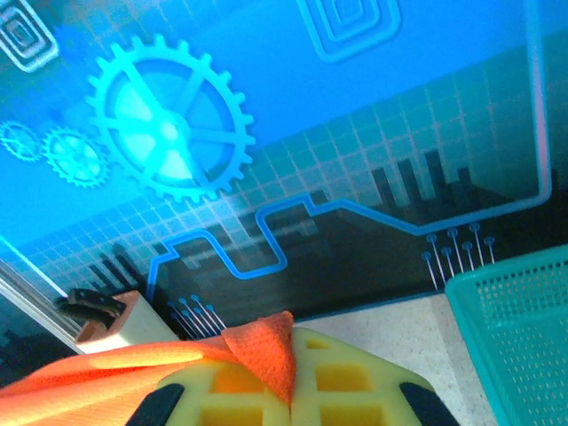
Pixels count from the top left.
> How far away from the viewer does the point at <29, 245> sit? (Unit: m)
Maybe 0.790 meters.
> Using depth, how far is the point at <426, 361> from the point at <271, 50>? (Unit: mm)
I get 553 millimeters.
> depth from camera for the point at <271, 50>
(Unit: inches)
19.1 inches, roughly.
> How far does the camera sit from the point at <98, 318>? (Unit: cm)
Looks like 71.2 centimeters.
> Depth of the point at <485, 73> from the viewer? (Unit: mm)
That's 464 millimeters.
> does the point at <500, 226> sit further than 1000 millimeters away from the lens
no
